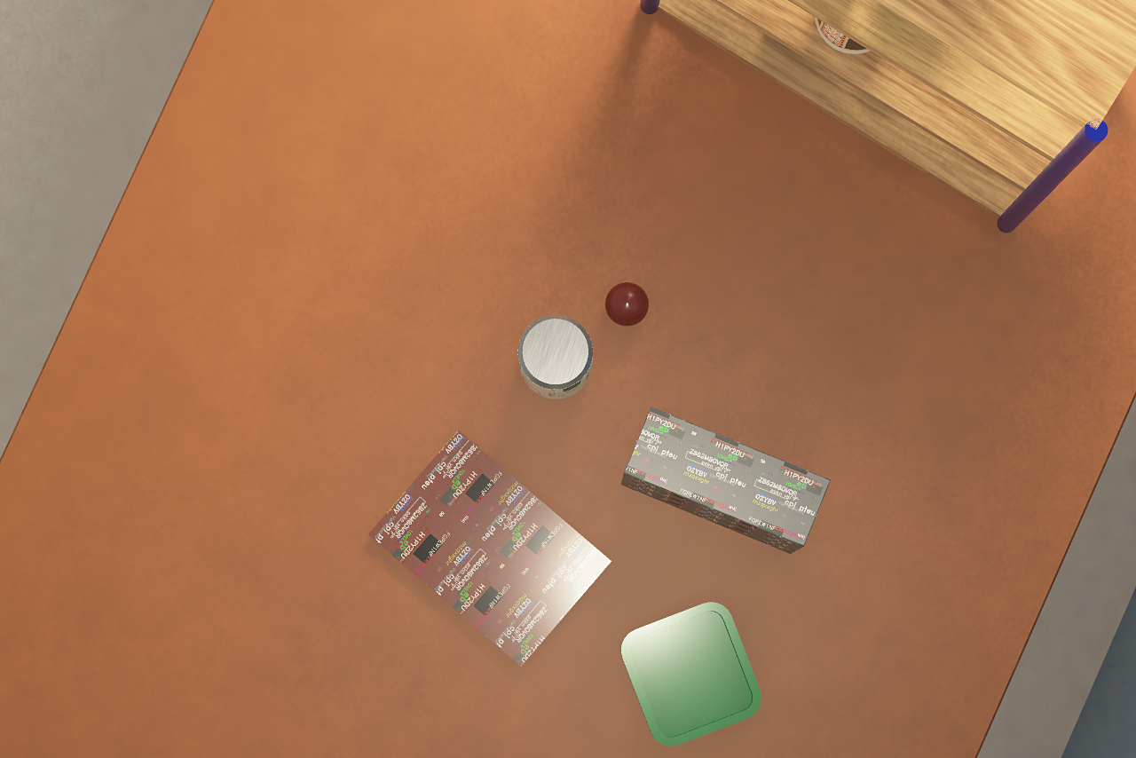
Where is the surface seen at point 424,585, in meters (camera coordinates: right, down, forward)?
(-0.130, 0.187, 3.323)

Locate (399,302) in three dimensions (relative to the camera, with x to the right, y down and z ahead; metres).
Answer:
(-0.153, -0.070, 3.344)

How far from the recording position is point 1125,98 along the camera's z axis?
3358 mm

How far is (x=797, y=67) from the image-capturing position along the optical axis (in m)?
3.344

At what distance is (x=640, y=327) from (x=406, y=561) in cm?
30.1

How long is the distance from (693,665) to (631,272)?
36.1 centimetres

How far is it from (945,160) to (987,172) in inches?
1.56

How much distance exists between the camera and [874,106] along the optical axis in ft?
10.960

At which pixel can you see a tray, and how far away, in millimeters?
(690,674), 3314 millimeters

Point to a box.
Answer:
(724, 481)

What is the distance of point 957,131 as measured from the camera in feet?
10.337

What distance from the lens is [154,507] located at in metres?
3.329

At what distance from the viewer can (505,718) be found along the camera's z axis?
10.872 feet

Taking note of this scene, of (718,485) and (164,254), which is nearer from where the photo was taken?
(718,485)

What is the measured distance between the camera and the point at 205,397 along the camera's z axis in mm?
3337

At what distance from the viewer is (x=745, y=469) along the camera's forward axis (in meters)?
3.133

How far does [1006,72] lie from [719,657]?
0.748 meters

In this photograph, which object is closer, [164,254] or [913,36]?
[913,36]
